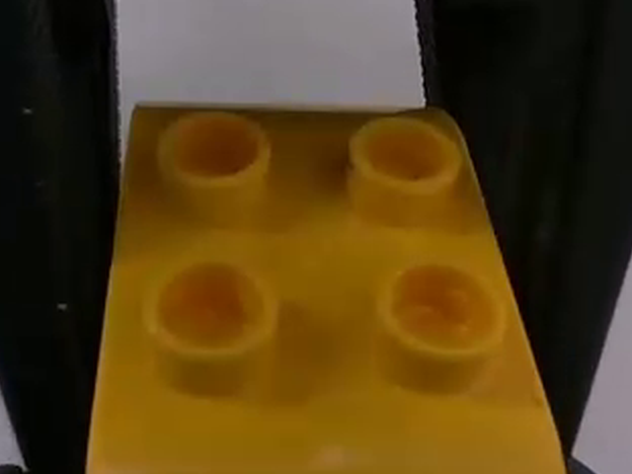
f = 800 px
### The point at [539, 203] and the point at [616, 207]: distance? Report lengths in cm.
0.6 centimetres

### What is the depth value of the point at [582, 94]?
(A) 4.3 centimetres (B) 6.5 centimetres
B

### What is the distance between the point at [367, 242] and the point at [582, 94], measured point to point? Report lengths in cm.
2.1 centimetres

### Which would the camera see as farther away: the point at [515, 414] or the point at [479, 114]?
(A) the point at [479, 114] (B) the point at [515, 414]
A

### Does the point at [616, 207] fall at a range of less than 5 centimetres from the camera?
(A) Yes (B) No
B

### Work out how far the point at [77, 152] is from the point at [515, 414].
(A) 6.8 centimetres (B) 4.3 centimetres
B

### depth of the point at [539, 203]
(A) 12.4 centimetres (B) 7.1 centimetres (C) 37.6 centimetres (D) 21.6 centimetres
B

